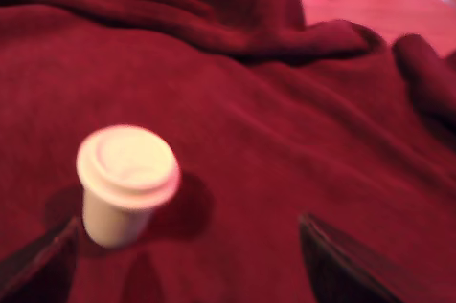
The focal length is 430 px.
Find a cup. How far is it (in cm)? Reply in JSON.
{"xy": [127, 170], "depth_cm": 14.3}
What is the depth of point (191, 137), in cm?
22.2
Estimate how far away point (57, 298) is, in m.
0.11
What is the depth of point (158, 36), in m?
0.28
